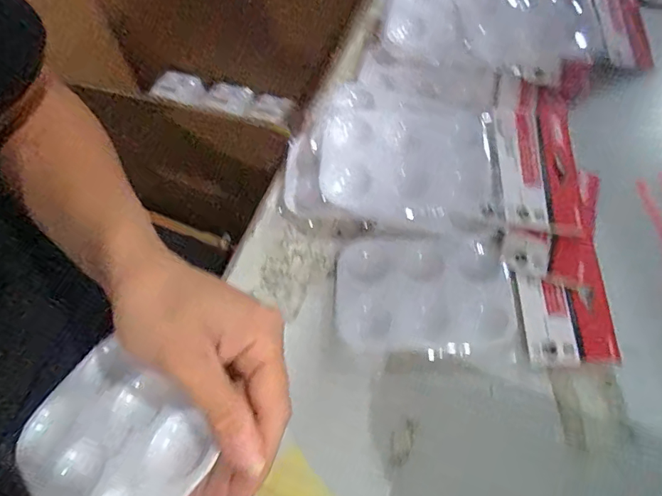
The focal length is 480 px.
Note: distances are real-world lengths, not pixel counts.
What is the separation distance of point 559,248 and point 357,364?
0.166 m

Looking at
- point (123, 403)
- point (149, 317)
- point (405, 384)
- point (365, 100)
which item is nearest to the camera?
point (149, 317)

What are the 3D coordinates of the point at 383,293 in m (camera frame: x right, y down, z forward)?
(0.037, 0.032, 0.338)

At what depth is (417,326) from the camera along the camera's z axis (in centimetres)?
32.5

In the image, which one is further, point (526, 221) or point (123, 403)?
point (526, 221)

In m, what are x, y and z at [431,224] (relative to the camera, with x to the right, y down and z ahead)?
(0.074, -0.018, 0.352)

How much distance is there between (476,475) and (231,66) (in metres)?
0.665

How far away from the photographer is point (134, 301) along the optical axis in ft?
0.749

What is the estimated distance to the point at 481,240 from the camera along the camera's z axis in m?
0.347

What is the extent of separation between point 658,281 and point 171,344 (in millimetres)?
367

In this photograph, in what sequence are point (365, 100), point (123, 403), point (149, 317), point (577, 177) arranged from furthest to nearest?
point (365, 100) → point (577, 177) → point (123, 403) → point (149, 317)

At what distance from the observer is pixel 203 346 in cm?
22.1

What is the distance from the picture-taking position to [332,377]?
1.072 ft

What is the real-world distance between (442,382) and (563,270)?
0.118m

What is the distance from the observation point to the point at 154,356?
224 millimetres

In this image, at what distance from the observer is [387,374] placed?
323 millimetres

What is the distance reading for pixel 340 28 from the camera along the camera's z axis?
0.585 meters

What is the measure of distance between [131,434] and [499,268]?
24.8 cm

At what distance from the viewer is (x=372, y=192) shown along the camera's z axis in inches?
13.82

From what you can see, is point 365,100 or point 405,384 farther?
point 365,100

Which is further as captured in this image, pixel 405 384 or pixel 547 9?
pixel 547 9

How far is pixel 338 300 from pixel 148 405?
5.37 inches

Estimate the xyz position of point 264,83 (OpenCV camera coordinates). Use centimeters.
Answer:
(-9.8, -24.8, 74.0)
